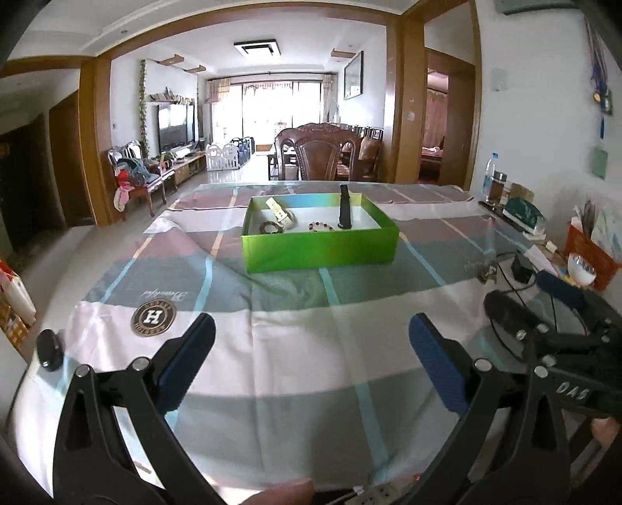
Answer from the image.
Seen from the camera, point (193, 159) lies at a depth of 4.0 m.
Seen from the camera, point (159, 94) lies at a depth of 3.0 m.
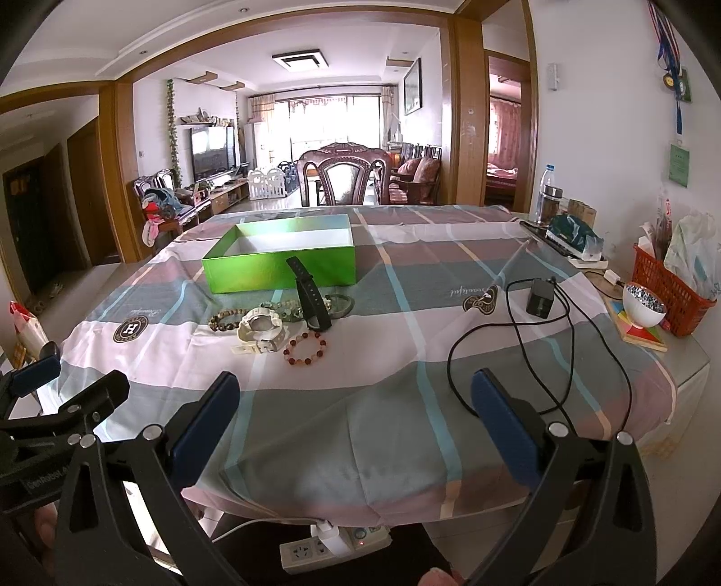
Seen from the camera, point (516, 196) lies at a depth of 3.0 m.
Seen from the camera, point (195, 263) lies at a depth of 0.6 m.
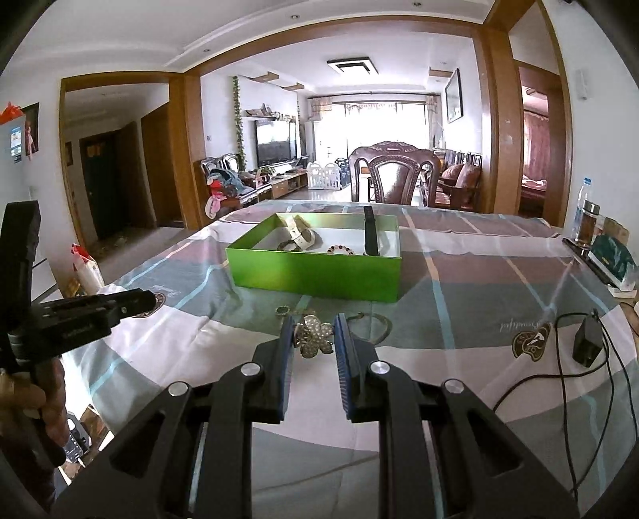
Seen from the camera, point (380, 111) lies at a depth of 5.0 m.
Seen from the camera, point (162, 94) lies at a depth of 2.6 m.
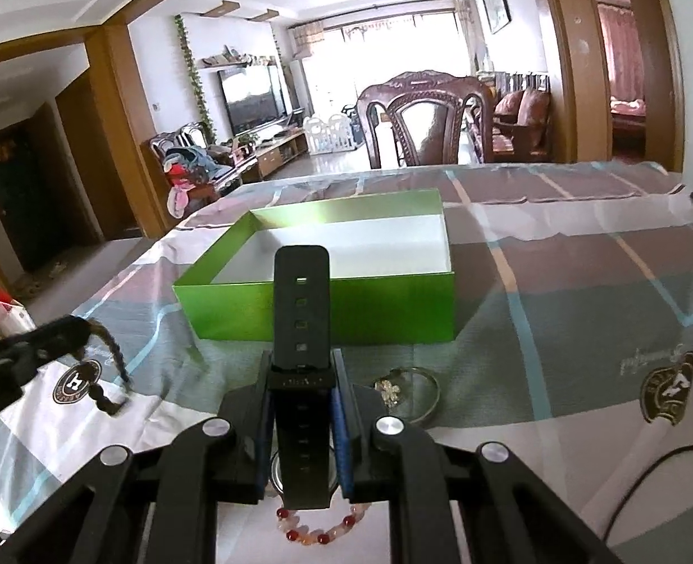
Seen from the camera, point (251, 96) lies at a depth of 4.4 m.
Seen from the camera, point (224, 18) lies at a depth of 3.6 m.
